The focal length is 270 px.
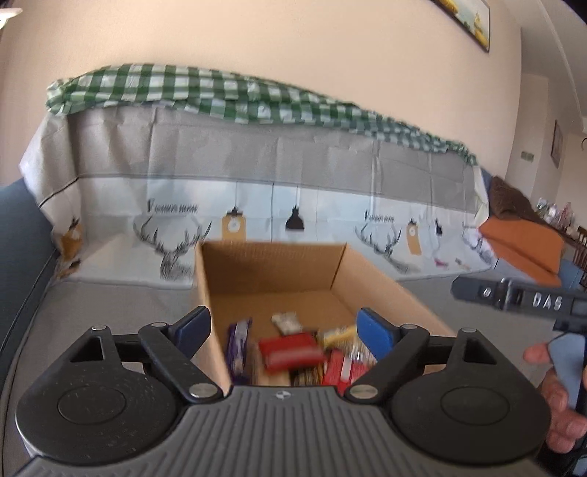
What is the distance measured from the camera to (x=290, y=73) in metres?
0.724

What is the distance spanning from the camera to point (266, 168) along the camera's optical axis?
0.685m

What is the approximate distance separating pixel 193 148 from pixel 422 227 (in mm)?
821

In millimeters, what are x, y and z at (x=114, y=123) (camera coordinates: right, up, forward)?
(-394, 282, 493)

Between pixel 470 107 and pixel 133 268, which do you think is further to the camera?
pixel 470 107

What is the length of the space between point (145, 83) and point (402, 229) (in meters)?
0.890

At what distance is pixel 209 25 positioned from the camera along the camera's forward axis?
0.596m

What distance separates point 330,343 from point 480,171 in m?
1.345

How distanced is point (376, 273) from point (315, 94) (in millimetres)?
575

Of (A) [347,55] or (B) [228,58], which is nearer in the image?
(B) [228,58]

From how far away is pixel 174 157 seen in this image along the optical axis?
585mm

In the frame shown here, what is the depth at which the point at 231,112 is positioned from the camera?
593 mm

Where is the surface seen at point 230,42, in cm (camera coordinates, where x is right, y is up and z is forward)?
(-16.3, 60.3, 63.6)

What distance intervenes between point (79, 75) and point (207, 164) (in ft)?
1.718

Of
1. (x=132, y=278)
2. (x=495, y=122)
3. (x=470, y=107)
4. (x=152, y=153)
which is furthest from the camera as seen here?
(x=495, y=122)

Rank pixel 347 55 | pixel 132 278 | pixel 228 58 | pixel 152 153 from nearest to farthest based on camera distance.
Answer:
pixel 132 278, pixel 152 153, pixel 228 58, pixel 347 55

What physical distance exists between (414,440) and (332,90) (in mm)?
933

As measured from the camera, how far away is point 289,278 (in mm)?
498

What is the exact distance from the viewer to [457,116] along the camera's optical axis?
105.1 centimetres

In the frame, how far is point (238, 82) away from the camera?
1.997 feet

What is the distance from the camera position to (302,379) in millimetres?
302

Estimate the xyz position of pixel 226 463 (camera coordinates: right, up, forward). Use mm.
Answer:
(-10, -38, 36)

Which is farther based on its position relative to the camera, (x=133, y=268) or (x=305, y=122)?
(x=305, y=122)
